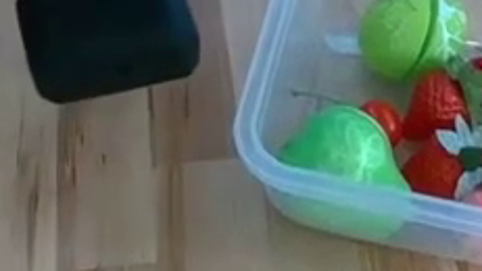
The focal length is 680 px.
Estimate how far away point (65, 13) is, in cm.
24.0
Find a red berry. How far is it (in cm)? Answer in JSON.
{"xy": [380, 109], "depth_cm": 31.6}
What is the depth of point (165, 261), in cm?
29.1
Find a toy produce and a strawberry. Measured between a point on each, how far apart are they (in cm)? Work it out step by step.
Toy produce: at (414, 23), depth ≈ 31.9 cm
Strawberry: at (437, 107), depth ≈ 31.2 cm
Offset in the image plane ≈ 4.1 cm
Depth offset = 31.9 - 31.2 = 0.7 cm
Distance = √(offset in the image plane² + depth offset²) = √(4.1² + 0.7²) = 4.2 cm
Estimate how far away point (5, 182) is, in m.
0.30
